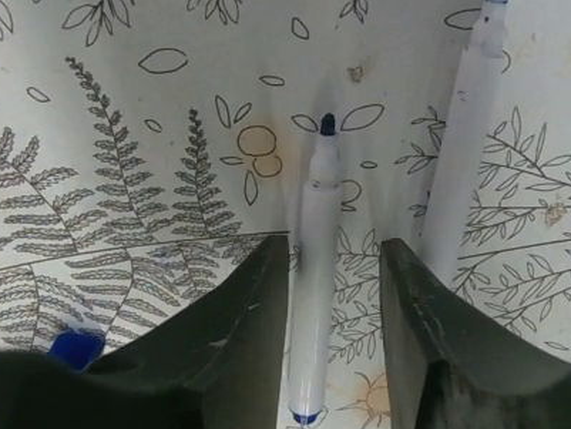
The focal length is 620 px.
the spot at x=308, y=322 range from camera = 16.0 centimeters
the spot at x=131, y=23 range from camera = 13.1 centimeters
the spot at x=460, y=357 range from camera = 7.9 centimeters
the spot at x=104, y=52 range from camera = 13.5 centimeters
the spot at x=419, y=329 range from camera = 9.1 centimeters
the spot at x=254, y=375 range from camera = 9.6 centimeters
